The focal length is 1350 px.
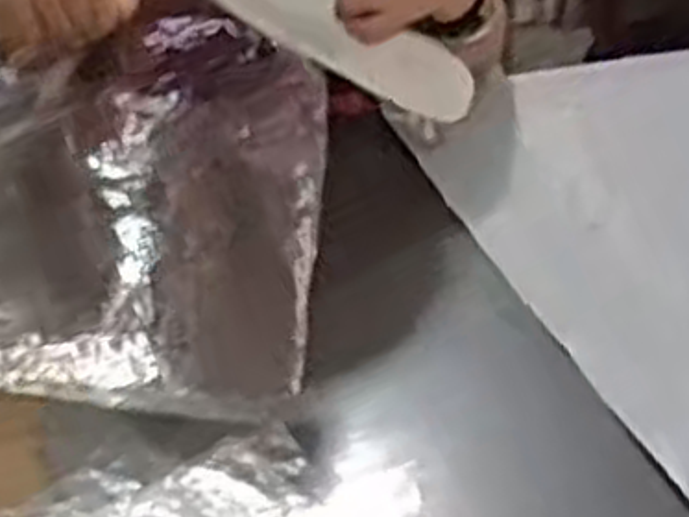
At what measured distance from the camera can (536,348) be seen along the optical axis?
844mm

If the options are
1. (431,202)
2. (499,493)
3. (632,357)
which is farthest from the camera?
(431,202)

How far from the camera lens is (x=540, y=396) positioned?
0.80 meters

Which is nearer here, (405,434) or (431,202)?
(405,434)

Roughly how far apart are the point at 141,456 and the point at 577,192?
1.404 feet

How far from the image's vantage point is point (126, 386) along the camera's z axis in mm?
820

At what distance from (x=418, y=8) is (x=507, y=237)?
201 millimetres

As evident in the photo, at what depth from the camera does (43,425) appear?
78.5cm

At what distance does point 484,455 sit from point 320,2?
41.0 centimetres

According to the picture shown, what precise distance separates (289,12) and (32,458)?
1.298 feet

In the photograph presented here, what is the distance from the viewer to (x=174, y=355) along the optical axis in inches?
33.02

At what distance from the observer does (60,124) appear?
0.94 m

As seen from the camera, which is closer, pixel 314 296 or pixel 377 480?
pixel 377 480

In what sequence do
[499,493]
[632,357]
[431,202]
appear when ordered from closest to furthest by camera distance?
[499,493]
[632,357]
[431,202]

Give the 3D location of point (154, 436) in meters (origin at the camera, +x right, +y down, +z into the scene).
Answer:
(-0.103, 0.097, 0.760)

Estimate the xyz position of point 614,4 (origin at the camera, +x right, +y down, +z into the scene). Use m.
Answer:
(0.349, -0.330, 1.712)

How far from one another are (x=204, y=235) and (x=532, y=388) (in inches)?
9.69

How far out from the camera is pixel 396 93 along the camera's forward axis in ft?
3.42

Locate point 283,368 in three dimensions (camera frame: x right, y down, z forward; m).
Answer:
(-0.035, 0.065, 0.817)

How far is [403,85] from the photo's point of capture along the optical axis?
1049 mm

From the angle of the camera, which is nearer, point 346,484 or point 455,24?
point 346,484

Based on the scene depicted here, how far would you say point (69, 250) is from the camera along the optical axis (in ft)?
3.50

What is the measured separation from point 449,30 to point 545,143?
0.409ft
